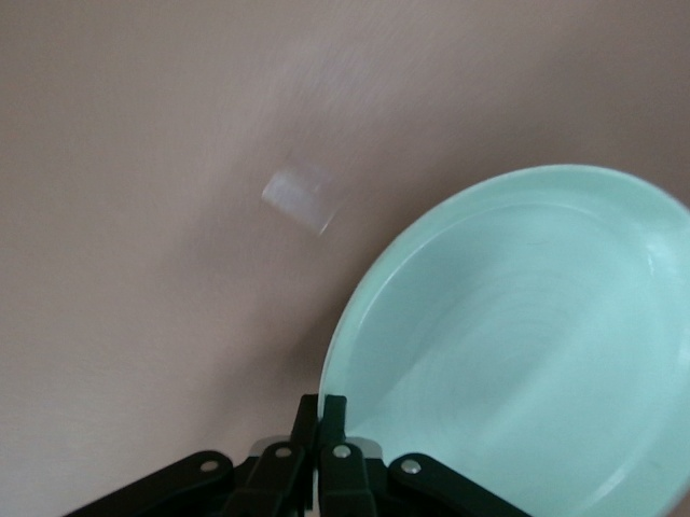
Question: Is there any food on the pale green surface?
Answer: No, there is no food on it.

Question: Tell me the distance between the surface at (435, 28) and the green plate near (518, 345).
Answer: The straight-line distance between the surface at (435, 28) and the green plate near (518, 345) is 138 mm.

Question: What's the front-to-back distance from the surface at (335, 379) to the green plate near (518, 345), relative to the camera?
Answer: The additional distance from the camera to the green plate near (518, 345), beyond the surface at (335, 379), is 26 mm.

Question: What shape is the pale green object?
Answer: It is round.

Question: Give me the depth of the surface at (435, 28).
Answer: The camera's distance to the surface at (435, 28) comes out to 160 mm.

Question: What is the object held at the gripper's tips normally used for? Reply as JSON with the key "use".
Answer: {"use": "serving or holding food"}

